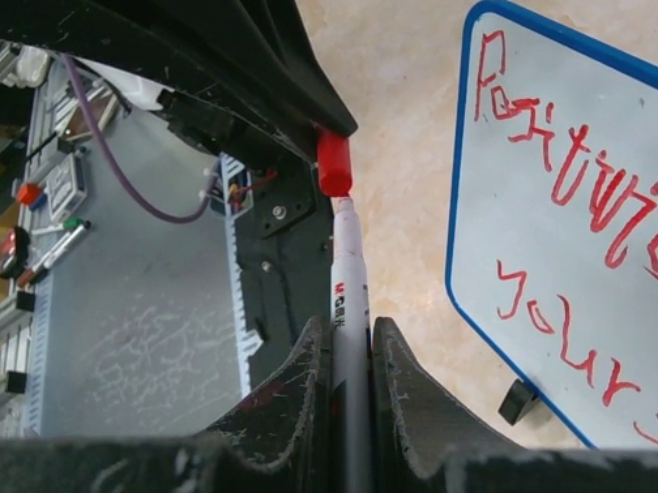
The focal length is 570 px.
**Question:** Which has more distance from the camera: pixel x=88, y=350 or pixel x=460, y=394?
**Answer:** pixel x=88, y=350

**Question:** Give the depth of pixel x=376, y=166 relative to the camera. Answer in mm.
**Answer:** 513

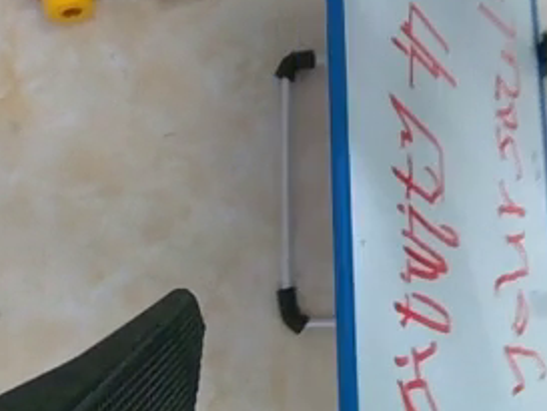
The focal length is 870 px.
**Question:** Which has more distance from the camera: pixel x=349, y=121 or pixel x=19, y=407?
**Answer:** pixel x=349, y=121

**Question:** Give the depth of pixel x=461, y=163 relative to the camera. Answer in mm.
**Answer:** 378

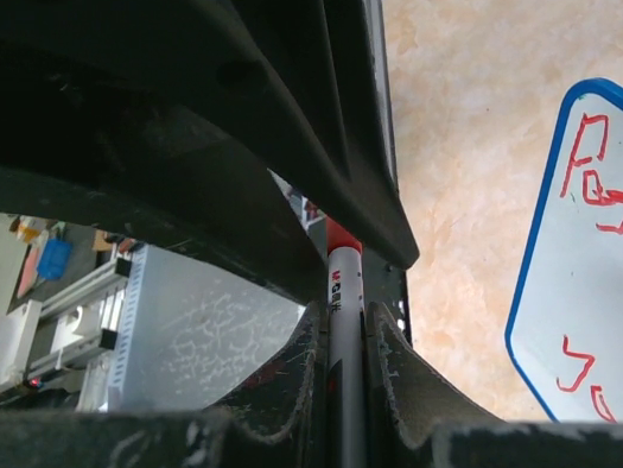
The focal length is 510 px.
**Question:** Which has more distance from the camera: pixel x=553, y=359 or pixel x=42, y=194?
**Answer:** pixel x=553, y=359

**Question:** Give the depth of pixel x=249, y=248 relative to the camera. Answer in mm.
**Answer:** 140

